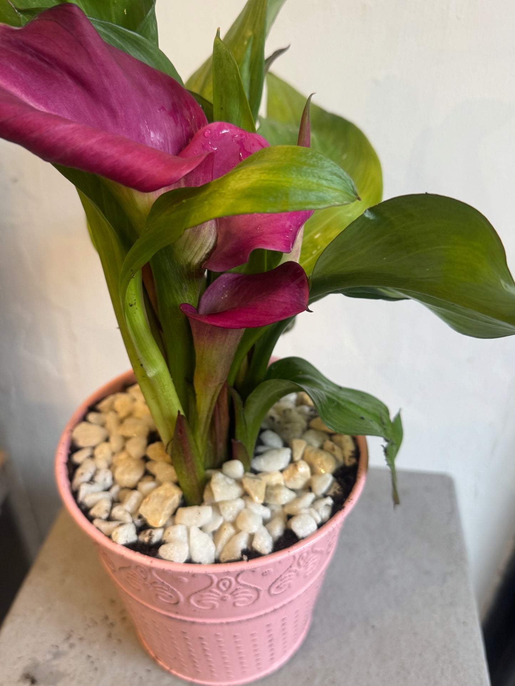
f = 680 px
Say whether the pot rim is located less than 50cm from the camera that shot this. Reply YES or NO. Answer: YES
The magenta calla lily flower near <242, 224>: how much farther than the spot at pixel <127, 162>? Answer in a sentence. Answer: The gap is 5.1cm.
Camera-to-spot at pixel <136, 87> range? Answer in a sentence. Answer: I'd say 24.6cm.
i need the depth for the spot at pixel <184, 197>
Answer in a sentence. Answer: I'd say 22.8cm.
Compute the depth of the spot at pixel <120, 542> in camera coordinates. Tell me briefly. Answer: Roughly 32.5cm.
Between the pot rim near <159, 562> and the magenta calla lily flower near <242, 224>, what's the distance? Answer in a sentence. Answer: It comes to 15.9cm.
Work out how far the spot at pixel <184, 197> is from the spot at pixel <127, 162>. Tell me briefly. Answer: 2.8cm
